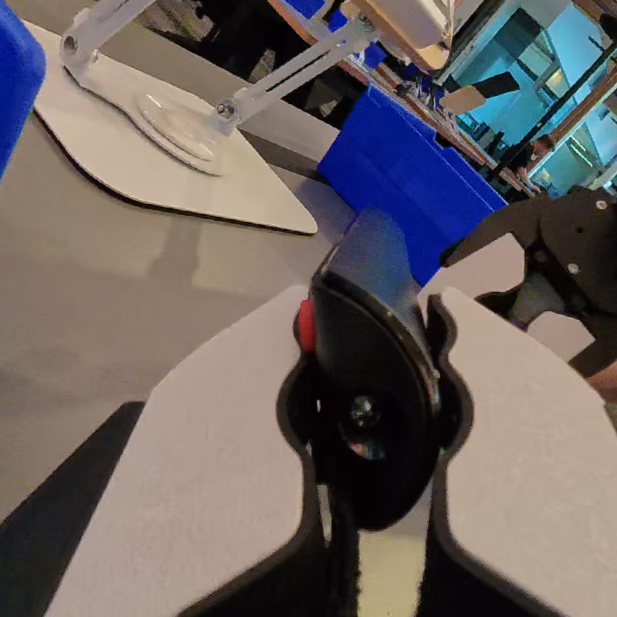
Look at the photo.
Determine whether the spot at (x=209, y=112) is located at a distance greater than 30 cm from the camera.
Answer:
Yep
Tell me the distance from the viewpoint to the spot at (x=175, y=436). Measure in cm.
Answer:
About 8.8 cm
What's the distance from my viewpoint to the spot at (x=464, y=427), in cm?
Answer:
About 8.7 cm
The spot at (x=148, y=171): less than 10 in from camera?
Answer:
Nope
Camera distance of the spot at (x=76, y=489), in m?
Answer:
About 0.080 m
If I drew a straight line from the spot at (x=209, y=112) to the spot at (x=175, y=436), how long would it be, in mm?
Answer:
About 485 mm
